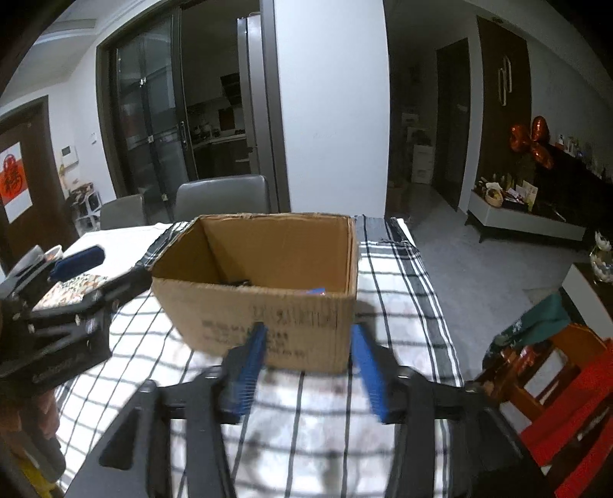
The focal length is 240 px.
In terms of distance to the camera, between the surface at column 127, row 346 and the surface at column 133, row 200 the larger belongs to the surface at column 133, row 200.
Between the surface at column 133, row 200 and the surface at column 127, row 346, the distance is 69.8 cm.
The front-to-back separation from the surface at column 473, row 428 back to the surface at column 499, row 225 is 158.6 cm.
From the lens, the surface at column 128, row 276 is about 11.2 cm away.
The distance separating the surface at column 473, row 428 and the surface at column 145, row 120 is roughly 208.3 cm.
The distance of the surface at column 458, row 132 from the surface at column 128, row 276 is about 302.1 cm.
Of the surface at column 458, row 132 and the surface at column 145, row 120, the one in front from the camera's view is the surface at column 145, row 120.
